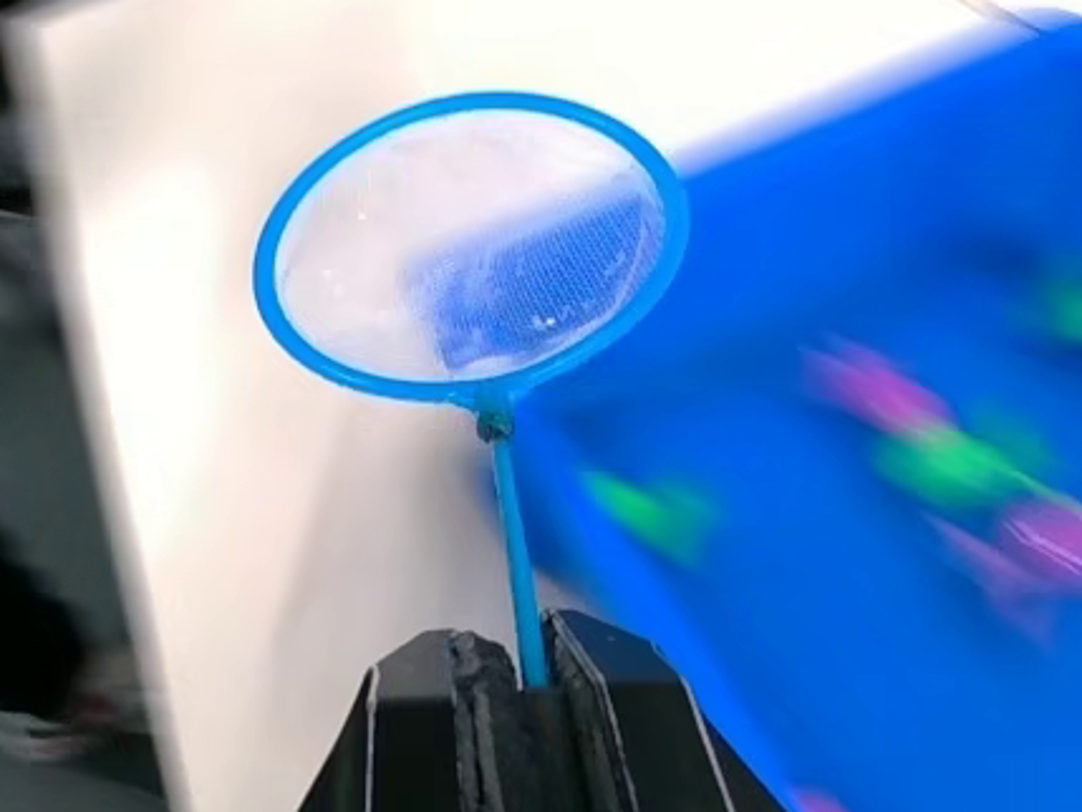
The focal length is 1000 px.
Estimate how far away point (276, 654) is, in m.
0.303
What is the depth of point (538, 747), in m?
0.073
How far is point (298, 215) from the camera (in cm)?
17.7
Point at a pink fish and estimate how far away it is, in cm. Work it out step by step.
Pixel: (851, 377)
Edge pixels: (807, 353), (940, 425)
Span in pixels = √((940 - 807)² + (425 - 353)²) = 151 px
Physical span ≈ 4.2 cm
Distance = focal length × physical span / span in pixels = 1000 × 4.2 / 151 = 27.8 cm
